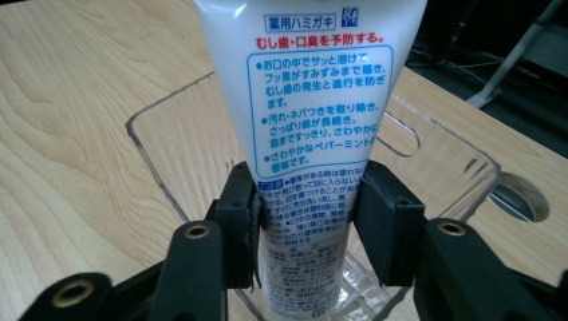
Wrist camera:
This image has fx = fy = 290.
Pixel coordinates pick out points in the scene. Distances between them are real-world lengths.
Quick check: how far is the spot at pixel <327, 147> from the spot at pixel <456, 70>? Roughly is fine. 71 inches
Quick check: how far is the spot at pixel <521, 42> from the box near <461, 166>? Roughly is fine. 58 inches
Quick check: how far is the spot at pixel <20, 107> from the spot at pixel <466, 232>? Roughly is fine. 13 inches
Quick check: how far is the spot at pixel <87, 46> from the spot at pixel <450, 278>? Roughly is fine. 15 inches
